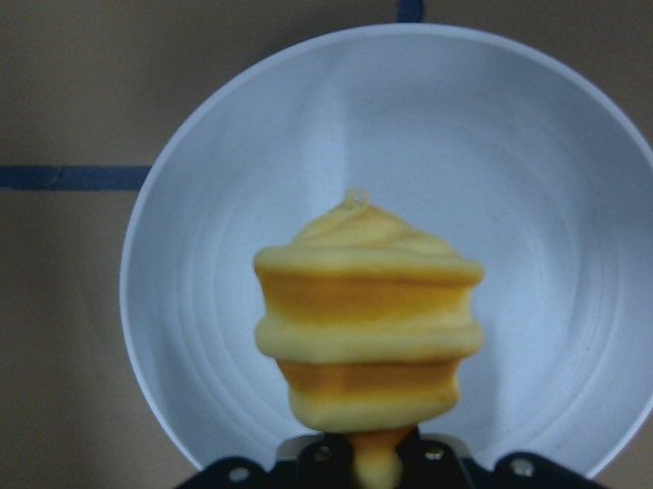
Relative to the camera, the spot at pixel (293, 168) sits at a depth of 18.1 cm.
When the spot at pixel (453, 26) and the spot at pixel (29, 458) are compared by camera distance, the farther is the spot at pixel (29, 458).
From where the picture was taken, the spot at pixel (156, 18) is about 17.4 cm away.
